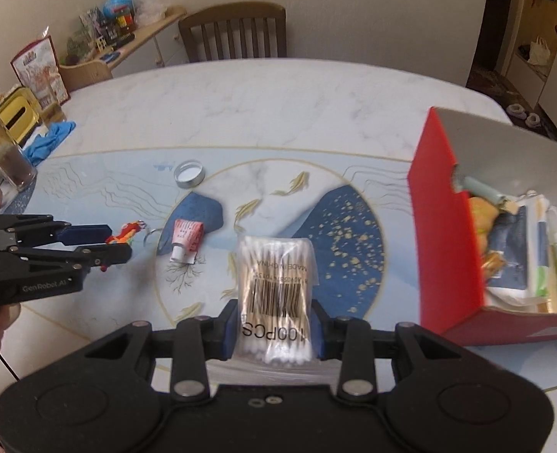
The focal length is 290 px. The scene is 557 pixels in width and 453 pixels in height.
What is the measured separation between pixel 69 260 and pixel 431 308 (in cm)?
29.0

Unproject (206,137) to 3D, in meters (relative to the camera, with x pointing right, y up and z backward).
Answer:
(-0.108, 0.135, -0.410)

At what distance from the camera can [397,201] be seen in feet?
1.037

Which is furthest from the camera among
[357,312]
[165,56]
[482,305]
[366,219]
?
[165,56]

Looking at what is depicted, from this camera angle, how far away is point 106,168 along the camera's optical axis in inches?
15.81

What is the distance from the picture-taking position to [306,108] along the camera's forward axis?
430mm

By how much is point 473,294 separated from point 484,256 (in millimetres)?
121

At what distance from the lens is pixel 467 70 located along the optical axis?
98.3cm

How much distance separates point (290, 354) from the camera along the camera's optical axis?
12.6 cm

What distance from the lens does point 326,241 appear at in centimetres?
29.3

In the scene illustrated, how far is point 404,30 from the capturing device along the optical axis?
92.0cm

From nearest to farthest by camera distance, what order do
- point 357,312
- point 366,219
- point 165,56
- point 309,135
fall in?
1. point 357,312
2. point 366,219
3. point 309,135
4. point 165,56

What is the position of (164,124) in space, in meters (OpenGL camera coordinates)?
(-0.197, 0.179, -0.448)

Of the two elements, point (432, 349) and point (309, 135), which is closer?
point (432, 349)

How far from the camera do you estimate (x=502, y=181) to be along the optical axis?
0.291 meters

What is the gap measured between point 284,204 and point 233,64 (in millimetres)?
419

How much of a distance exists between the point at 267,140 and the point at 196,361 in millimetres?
362

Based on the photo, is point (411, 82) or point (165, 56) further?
point (165, 56)

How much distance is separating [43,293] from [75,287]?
0.026 meters

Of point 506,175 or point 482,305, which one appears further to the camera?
point 506,175

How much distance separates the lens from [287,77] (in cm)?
49.7

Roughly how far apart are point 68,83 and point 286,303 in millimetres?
971

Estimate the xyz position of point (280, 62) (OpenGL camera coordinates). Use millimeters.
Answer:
(4, 347, -537)
